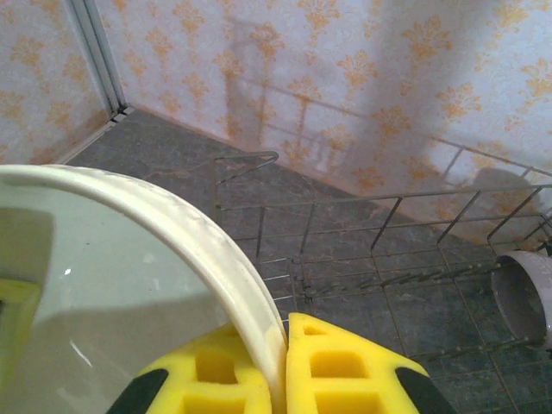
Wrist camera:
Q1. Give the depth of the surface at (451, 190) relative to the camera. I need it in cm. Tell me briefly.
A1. 53.9 cm or so.

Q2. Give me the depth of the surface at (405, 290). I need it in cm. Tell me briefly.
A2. Close to 51.0 cm.

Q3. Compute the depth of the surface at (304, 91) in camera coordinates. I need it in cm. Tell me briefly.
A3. Depth: 53.7 cm.

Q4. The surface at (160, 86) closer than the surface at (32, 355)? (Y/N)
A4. N.

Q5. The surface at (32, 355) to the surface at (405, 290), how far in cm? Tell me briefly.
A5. 48.7 cm

